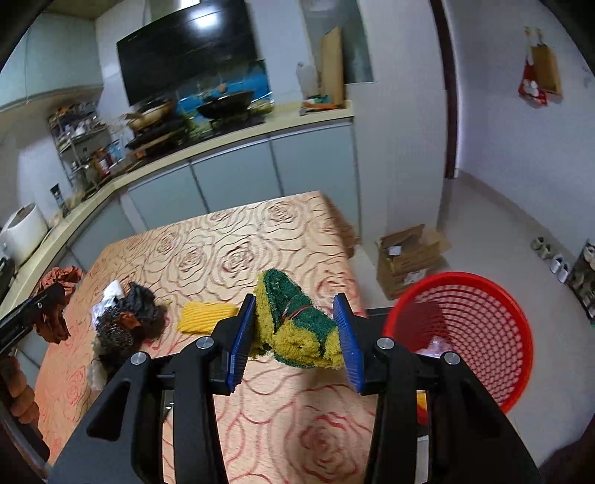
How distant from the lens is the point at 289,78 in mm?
1177

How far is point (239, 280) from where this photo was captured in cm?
32.2

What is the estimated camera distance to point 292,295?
0.12m

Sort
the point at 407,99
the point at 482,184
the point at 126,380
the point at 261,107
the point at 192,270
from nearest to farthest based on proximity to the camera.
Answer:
the point at 126,380, the point at 192,270, the point at 407,99, the point at 261,107, the point at 482,184

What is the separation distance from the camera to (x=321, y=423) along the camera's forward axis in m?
0.16

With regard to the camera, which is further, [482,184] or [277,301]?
[482,184]

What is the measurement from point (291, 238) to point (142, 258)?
13.22 inches

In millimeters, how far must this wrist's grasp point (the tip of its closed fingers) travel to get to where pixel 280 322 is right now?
23

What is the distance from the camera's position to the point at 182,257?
1.296ft

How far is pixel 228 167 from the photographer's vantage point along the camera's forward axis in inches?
36.83

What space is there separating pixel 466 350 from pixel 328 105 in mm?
1042

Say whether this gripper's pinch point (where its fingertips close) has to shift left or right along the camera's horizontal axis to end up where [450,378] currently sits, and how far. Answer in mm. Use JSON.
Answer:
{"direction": "right", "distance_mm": 49}

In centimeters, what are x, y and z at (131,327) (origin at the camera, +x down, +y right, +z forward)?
(10.7, -21.2, 22.5)

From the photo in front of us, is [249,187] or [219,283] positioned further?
[249,187]

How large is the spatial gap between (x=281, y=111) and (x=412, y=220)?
0.94 m

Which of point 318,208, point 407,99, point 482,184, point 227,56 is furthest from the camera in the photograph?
point 482,184

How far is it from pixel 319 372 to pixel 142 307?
24.0 cm

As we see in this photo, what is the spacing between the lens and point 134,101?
940 mm

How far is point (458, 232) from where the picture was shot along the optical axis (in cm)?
124.5

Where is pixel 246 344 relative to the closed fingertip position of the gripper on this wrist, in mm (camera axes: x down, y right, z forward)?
(5, -21, -42)

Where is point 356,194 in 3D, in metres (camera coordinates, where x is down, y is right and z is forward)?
(-0.260, 0.311, 1.136)

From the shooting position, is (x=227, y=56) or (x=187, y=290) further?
(x=227, y=56)

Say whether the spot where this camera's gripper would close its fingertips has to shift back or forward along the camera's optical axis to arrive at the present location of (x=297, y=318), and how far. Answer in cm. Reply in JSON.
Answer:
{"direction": "back", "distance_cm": 2.1}

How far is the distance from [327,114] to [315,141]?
0.444ft

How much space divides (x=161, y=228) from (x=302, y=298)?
52.7cm

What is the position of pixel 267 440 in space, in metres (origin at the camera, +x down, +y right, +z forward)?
(0.176, -0.025, 0.149)

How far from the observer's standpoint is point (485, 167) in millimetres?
1439
